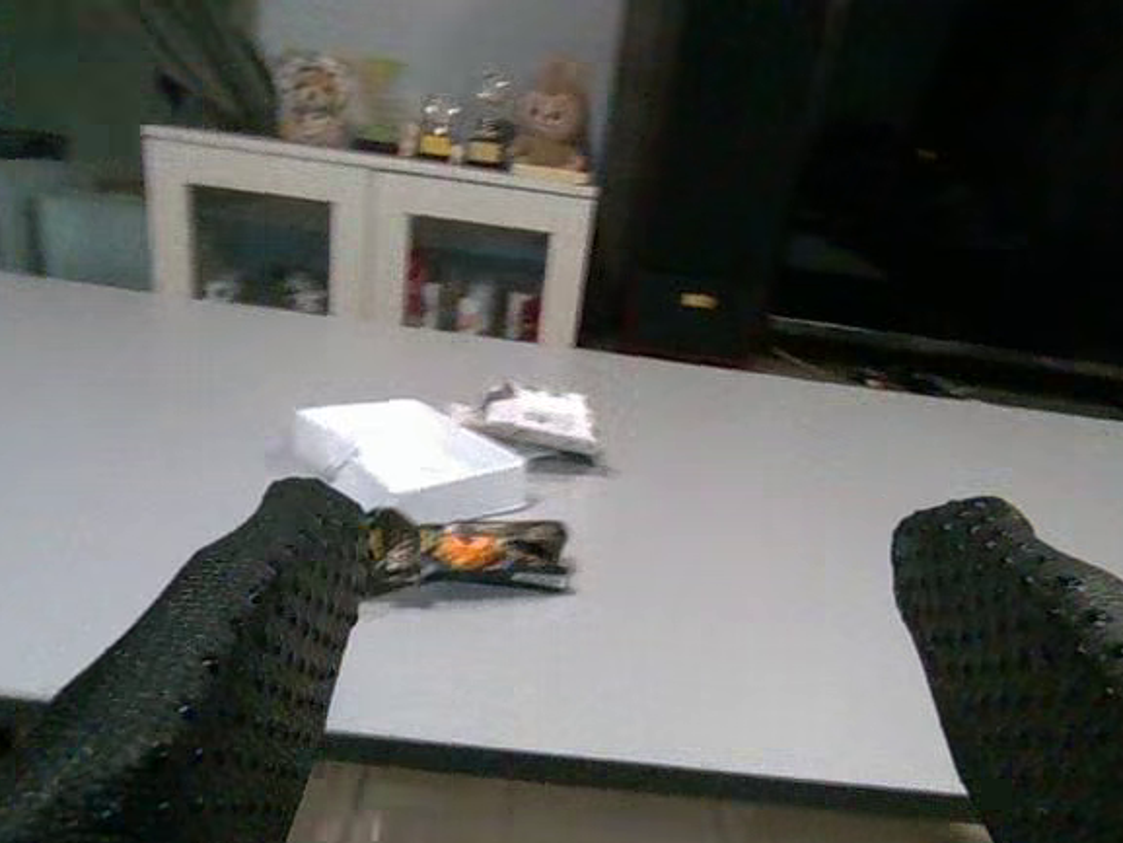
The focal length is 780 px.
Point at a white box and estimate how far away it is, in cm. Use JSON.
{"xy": [396, 452], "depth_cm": 57.1}
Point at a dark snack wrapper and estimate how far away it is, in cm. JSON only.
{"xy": [483, 553], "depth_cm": 39.8}
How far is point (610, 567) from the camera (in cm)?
45.9
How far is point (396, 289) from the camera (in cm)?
127.9
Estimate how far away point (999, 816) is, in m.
0.079
